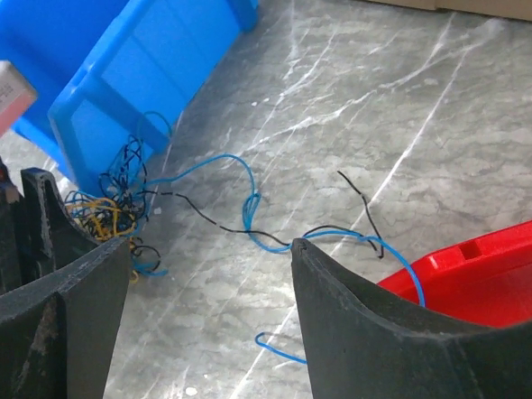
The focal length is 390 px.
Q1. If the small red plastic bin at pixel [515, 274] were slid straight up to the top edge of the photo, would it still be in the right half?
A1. yes

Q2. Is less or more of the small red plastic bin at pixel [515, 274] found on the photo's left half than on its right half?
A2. less

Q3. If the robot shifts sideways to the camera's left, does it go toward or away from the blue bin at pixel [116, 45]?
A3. toward

